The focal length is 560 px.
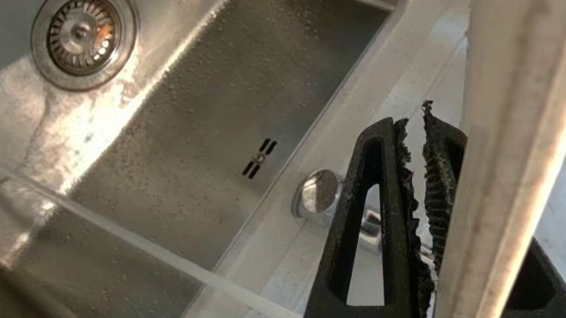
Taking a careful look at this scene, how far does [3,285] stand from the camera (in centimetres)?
58.4

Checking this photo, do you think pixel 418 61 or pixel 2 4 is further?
pixel 418 61

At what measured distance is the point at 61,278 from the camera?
0.604 m

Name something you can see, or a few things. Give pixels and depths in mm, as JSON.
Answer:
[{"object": "sink", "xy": [173, 131], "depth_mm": 647}]

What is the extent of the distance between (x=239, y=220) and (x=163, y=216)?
0.082 meters

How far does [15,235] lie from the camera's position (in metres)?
0.611

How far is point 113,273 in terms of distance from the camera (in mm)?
592

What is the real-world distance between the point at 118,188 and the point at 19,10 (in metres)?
0.203

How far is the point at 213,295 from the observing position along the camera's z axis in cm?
56.1

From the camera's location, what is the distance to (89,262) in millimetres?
604

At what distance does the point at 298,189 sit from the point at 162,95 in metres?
0.200

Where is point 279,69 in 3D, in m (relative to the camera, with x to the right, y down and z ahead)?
(-0.002, -0.104, 0.651)

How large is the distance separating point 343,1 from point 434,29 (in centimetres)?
14.3

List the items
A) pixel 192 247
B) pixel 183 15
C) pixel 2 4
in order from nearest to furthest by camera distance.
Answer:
pixel 2 4, pixel 192 247, pixel 183 15

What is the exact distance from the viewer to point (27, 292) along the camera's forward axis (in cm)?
60.0

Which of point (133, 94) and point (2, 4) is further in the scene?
point (133, 94)

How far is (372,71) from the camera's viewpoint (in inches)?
25.27

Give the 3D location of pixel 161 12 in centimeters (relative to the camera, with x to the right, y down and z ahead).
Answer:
(-13.4, -16.4, 64.5)
